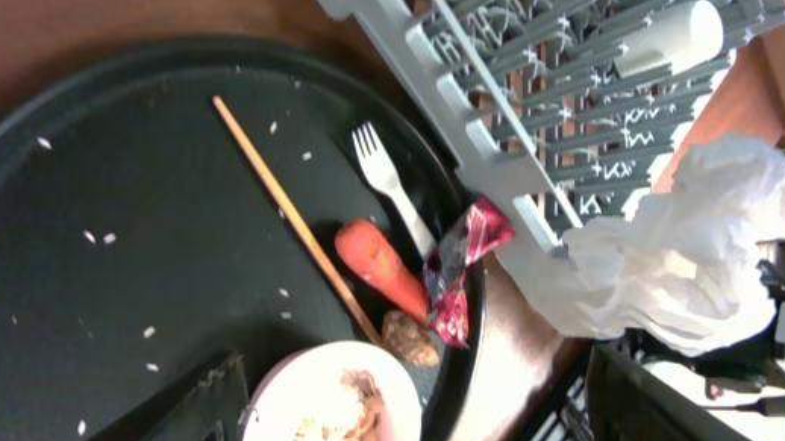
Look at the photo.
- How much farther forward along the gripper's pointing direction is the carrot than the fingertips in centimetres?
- 22 cm.
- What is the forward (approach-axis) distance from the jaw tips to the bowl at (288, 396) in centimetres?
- 16 cm.
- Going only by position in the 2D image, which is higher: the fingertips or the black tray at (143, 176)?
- The black tray at (143, 176).
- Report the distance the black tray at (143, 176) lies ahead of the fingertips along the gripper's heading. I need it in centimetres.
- 21 cm.
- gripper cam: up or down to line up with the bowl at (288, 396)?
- Down.
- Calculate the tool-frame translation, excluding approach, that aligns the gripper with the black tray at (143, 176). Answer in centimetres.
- Left: 17 cm, down: 5 cm.
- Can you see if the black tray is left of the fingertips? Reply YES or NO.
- YES.
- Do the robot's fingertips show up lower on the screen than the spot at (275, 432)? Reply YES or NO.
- NO.
